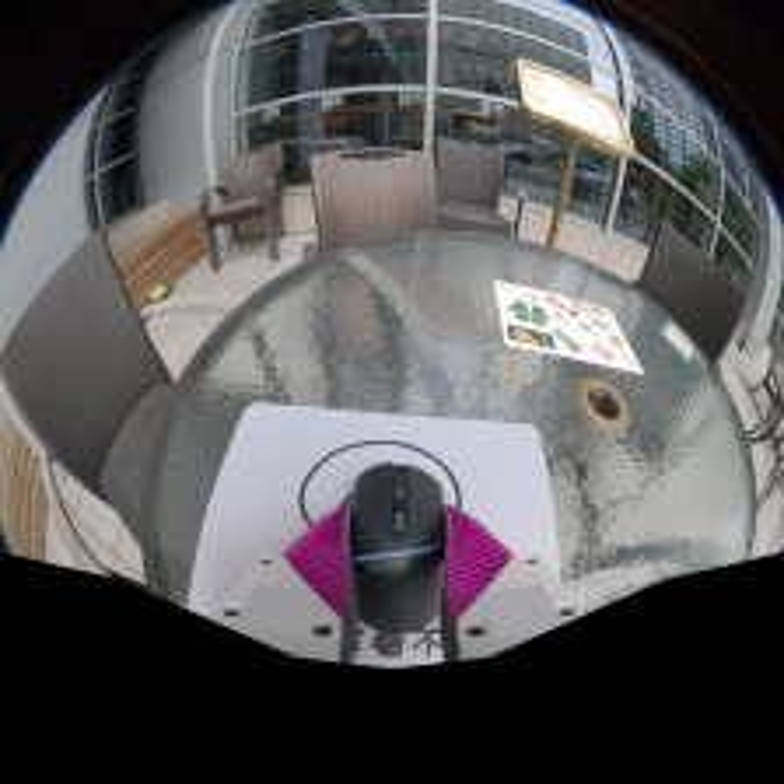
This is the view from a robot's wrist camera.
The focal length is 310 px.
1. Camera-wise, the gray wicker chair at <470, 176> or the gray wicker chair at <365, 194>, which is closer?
the gray wicker chair at <365, 194>
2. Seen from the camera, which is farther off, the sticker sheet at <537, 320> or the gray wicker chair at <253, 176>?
the gray wicker chair
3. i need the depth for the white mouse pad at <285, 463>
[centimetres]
23.1 centimetres
